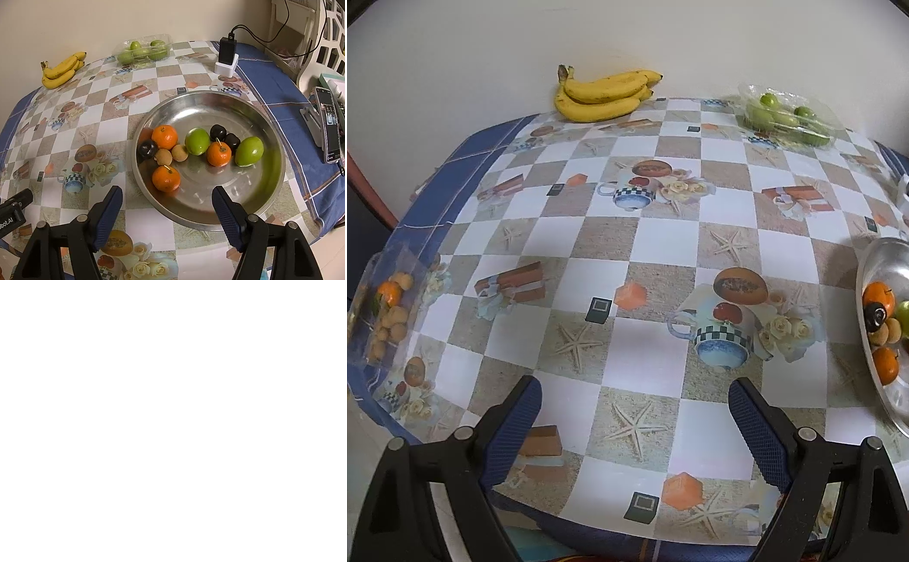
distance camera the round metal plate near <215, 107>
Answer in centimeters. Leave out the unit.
28.0
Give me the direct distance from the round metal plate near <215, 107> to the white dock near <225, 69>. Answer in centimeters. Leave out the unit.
14.6
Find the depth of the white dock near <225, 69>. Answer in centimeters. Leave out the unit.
34.2
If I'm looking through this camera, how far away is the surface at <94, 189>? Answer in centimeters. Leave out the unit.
21.6
